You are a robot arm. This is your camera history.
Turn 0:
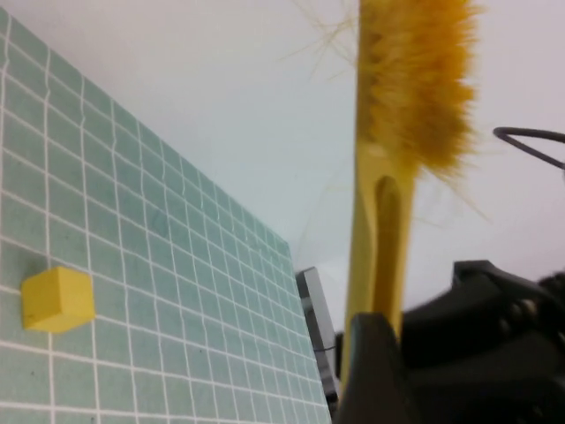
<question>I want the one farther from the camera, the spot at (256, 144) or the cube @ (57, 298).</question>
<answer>The spot at (256, 144) is further.</answer>
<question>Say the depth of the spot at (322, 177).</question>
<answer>Maybe 34.7in.</answer>
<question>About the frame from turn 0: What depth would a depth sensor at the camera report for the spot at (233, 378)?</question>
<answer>Estimated at 26.5in.</answer>
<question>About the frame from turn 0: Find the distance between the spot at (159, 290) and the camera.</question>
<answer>I'd estimate 23.3in.</answer>
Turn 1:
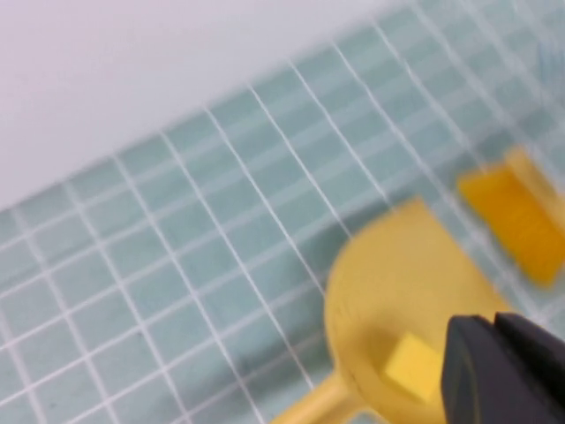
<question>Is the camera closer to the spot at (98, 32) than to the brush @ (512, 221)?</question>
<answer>yes</answer>
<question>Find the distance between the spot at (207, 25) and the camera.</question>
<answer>About 18.0in from the camera.</answer>
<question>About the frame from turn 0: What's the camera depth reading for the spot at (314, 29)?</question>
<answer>Estimated at 24.1in.</answer>
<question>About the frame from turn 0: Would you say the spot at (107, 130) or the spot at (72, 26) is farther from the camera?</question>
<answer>Probably the spot at (107, 130).</answer>
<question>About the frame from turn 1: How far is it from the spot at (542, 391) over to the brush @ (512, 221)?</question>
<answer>That's roughly 17.9in.</answer>
